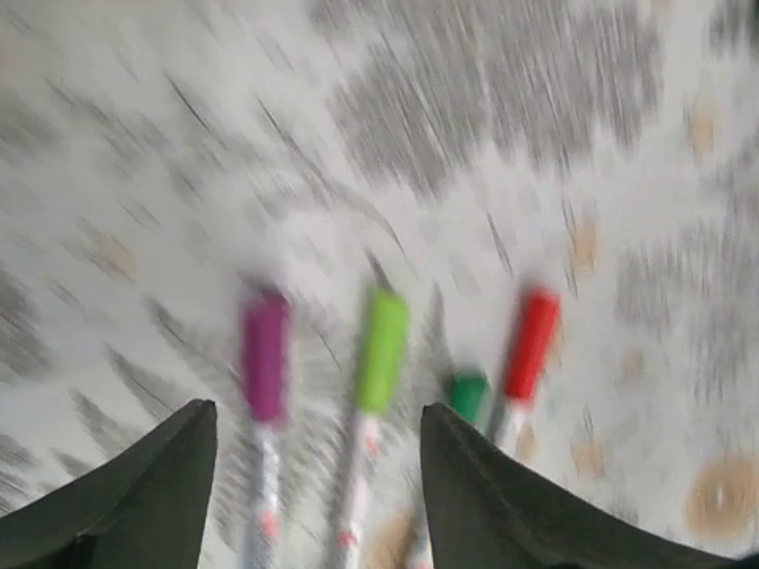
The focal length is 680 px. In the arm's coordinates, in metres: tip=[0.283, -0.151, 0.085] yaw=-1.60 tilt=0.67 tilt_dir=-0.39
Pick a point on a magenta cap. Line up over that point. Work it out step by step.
Magenta cap: pixel (268, 313)
Where the gripper would land: (259, 334)
Error right in the image ≈ 0.003 m
Error up in the image ≈ 0.006 m
Image right, in the arm's axes = (cos(yaw), sin(yaw)) = (cos(-1.60), sin(-1.60)) = (-0.029, -1.000)
Image up, in the arm's axes = (-sin(yaw), cos(yaw)) = (1.000, -0.029)
Move = error right * image right + error up * image up = 0.003 * (-0.029, -1.000) + 0.006 * (1.000, -0.029) = (0.006, -0.003) m
New position = tip + move = (0.283, -0.151) + (0.006, -0.003) = (0.289, -0.154) m
Distance to move = sqrt(0.006^2 + (-0.003)^2) = 0.007 m
Lined up before the move (within 0.02 m)? 0.007 < 0.02, so yes
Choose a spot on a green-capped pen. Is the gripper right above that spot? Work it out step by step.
Green-capped pen: pixel (388, 320)
Where the gripper would land: (259, 334)
Error right in the image ≈ 0.042 m
Error up in the image ≈ 0.002 m
Image right, in the arm's axes = (cos(yaw), sin(yaw)) = (cos(-1.60), sin(-1.60)) = (-0.029, -1.000)
Image up, in the arm's axes = (-sin(yaw), cos(yaw)) = (1.000, -0.029)
Move = error right * image right + error up * image up = 0.042 * (-0.029, -1.000) + 0.002 * (1.000, -0.029) = (0.001, -0.042) m
New position = tip + move = (0.283, -0.151) + (0.001, -0.042) = (0.284, -0.193) m
Distance to move = sqrt(0.001^2 + (-0.042)^2) = 0.042 m
Lined up (within 0.02 m)? 0.042 >= 0.02, so no
